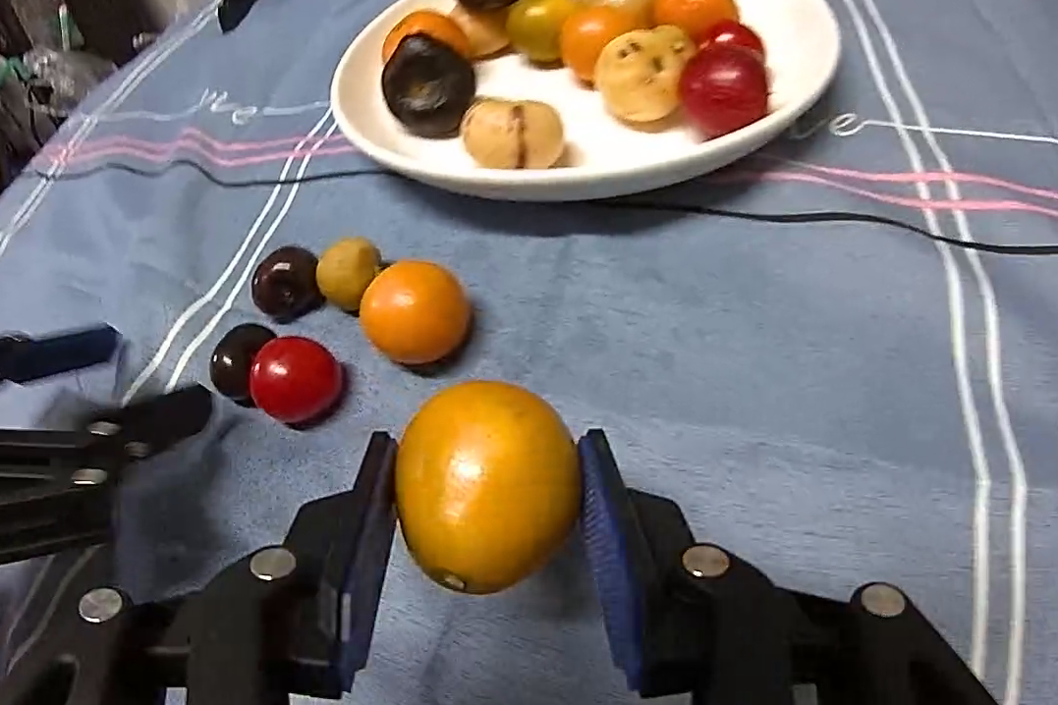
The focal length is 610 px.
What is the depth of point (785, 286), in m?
0.186
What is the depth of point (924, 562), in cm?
11.9
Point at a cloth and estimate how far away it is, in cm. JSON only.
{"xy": [933, 392], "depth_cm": 14.7}
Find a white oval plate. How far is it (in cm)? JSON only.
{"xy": [781, 11], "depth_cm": 26.3}
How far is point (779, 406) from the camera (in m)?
0.162
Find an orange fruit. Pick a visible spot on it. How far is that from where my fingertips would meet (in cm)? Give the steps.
Where the fingertips would meet: at (497, 462), depth ~ 12.9 cm
Orange fruit: at (486, 459), depth ~ 10.2 cm
Ahead = object depth - fingertip depth = 10.2 - 12.9 = -2.7 cm
Right of the fingertips ~ -0.2 cm
Down from the fingertips ~ -0.8 cm
Straight-line distance = sqrt(ahead**2 + right**2 + down**2) = sqrt((-2.7)**2 + (-0.2)**2 + (-0.8)**2) = 2.8 cm
